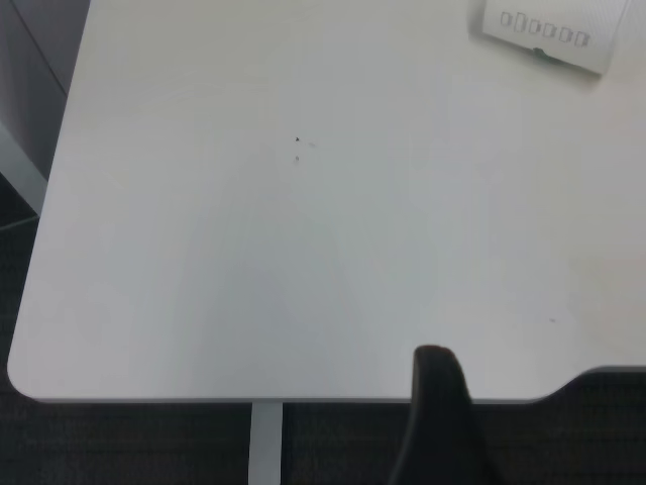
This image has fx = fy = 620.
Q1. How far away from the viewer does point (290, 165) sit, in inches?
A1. 22.0 in

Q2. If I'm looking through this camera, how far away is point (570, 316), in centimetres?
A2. 49.4 cm

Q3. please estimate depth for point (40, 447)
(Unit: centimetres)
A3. 132.4 cm

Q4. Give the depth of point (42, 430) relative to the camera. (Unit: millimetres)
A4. 1337 mm

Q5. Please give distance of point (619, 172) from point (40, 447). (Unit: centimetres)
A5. 126.1 cm

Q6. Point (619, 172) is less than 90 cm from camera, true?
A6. yes

